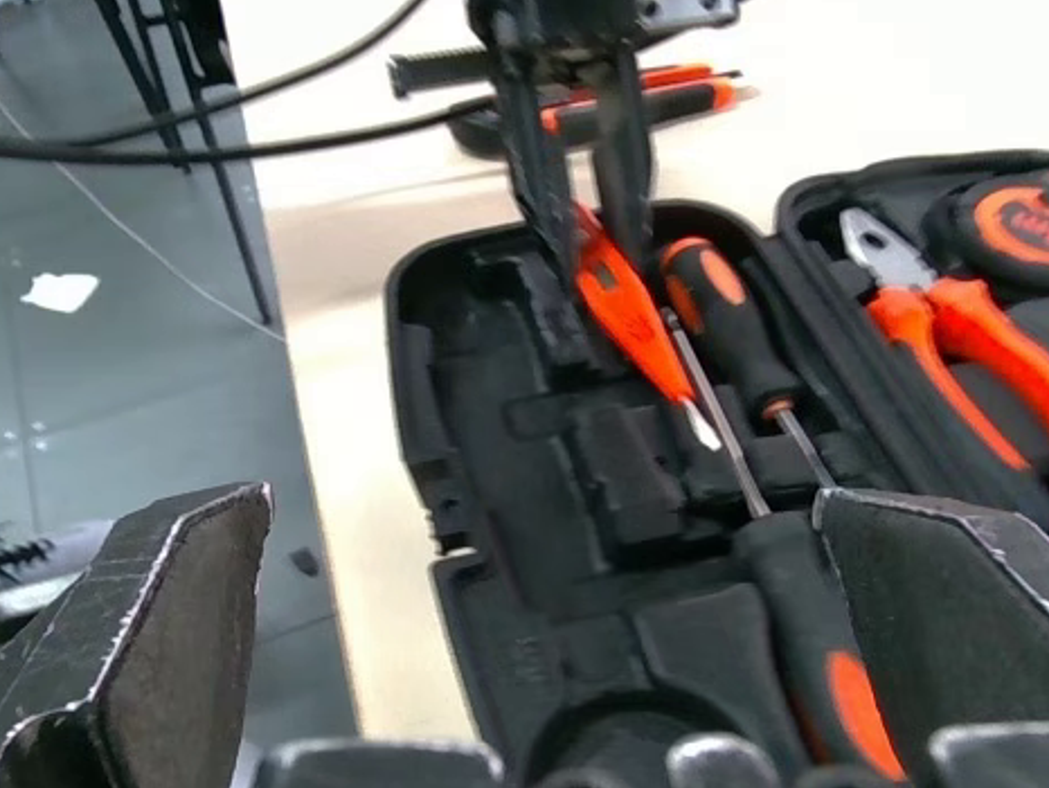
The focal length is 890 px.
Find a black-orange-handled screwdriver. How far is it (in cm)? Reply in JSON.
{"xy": [714, 309], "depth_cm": 30.7}
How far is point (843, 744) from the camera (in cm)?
21.6
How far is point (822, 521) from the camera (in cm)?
10.4
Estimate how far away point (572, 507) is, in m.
0.282
